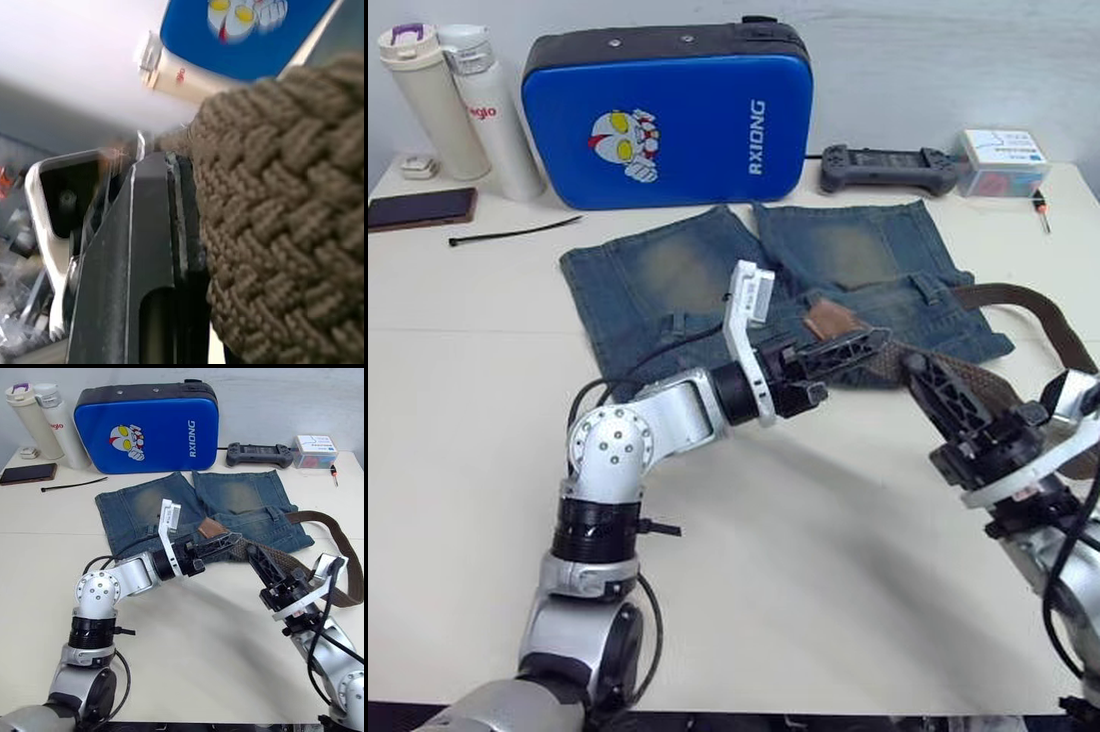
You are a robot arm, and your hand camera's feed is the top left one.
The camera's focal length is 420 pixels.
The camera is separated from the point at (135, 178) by 7.3 centimetres.
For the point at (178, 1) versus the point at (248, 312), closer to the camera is the point at (248, 312).
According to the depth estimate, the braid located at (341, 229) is 5.3 centimetres from the camera.
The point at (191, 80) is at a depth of 72.2 centimetres.
